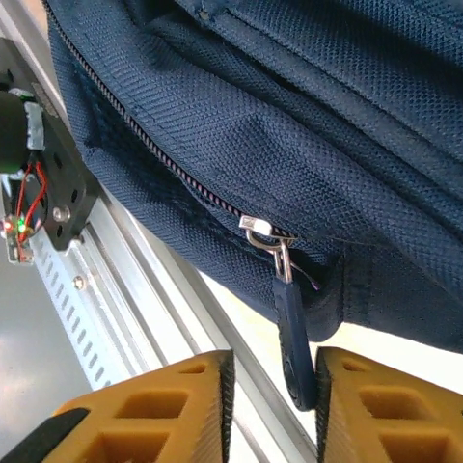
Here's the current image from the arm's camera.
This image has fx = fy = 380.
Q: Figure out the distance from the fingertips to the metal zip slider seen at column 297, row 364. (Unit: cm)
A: Distance is 1.6 cm.
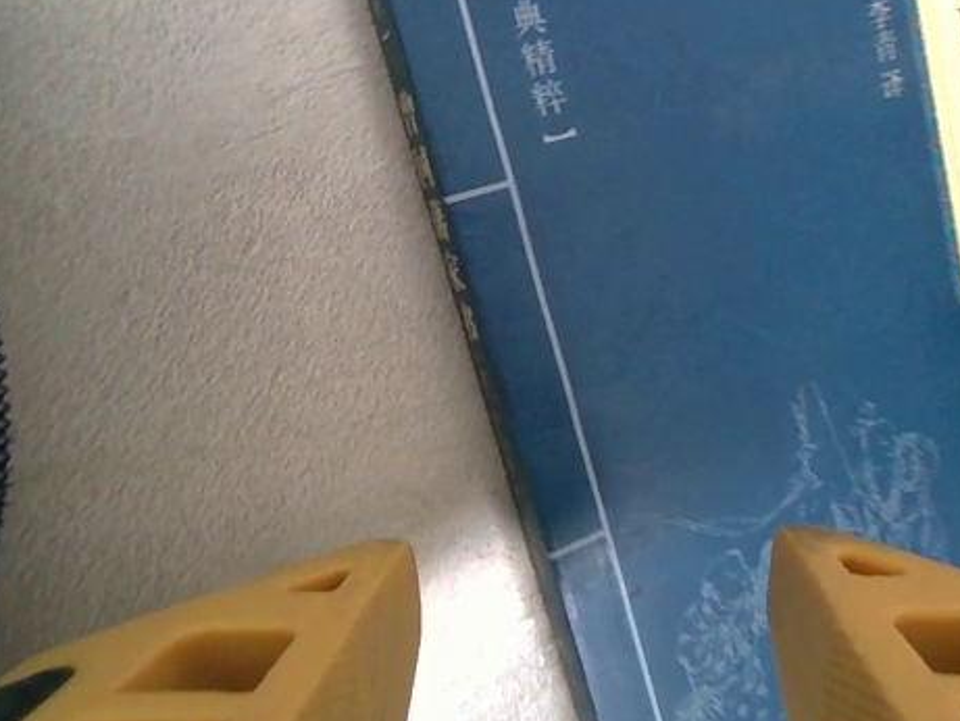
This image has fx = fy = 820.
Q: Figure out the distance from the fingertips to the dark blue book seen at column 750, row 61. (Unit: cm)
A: Distance is 7.5 cm.
